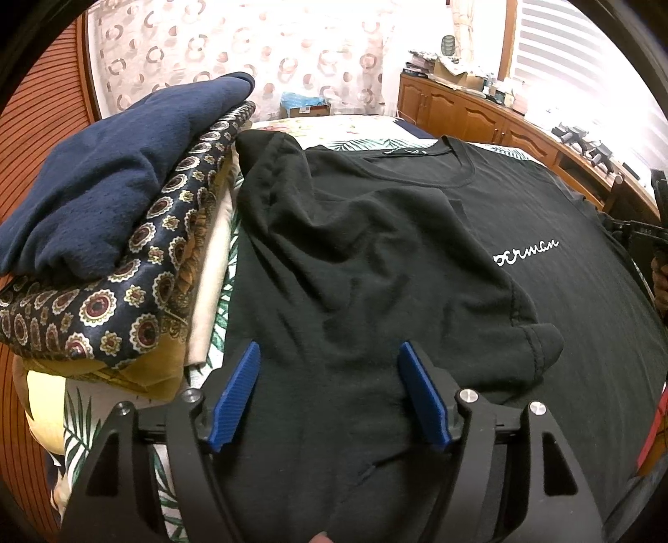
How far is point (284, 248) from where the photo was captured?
157mm

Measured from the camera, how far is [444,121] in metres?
1.403

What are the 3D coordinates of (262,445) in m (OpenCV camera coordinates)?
(-0.031, 0.076, 0.094)

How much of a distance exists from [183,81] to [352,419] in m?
2.016

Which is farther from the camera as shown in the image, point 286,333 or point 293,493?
point 286,333

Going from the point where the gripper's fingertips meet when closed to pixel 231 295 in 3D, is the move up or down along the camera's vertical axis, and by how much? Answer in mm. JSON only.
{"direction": "up", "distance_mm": 24}

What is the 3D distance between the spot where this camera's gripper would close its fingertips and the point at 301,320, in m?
0.020

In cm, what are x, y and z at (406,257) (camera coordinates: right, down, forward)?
(4.5, -1.2, 15.2)

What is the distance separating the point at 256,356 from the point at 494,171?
31.8 cm

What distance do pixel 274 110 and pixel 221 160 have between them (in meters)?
1.853

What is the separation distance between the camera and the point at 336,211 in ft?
0.542

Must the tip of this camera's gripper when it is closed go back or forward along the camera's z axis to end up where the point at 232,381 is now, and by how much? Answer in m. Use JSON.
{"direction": "back", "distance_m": 0.046}

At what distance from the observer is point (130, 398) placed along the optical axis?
0.312ft

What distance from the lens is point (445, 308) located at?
5.36 inches

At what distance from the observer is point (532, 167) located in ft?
0.902

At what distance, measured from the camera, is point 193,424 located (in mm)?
60

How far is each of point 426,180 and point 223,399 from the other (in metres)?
0.233

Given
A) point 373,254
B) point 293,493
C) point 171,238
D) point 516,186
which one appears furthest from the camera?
point 516,186

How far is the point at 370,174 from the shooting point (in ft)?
0.709

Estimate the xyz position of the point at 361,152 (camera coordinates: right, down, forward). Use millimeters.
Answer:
(32, -135, 254)

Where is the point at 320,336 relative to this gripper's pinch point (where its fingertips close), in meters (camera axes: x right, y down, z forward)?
(-0.006, -0.004, 0.000)

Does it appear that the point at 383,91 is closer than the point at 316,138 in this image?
No

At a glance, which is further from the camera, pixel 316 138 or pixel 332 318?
pixel 316 138

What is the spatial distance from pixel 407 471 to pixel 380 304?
3.49 inches

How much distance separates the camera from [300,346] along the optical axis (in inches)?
4.98

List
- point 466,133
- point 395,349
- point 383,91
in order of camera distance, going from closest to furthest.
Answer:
1. point 395,349
2. point 466,133
3. point 383,91

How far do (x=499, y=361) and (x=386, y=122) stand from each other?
4.536ft
